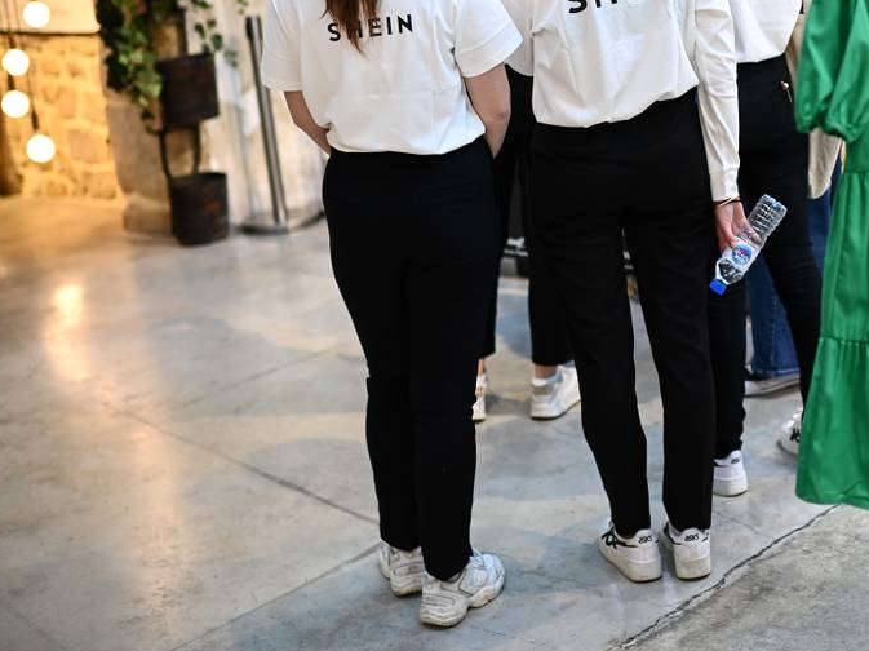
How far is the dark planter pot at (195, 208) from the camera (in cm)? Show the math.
Edges: (199, 171), (199, 246)
Actual size ≈ 36.2 cm
Size in the image = 246 - 171 = 75 px
Focal length ≈ 1380 px
Depth = focal length * actual size / size in the image = 1380 * 36.2 / 75 = 666.1 cm
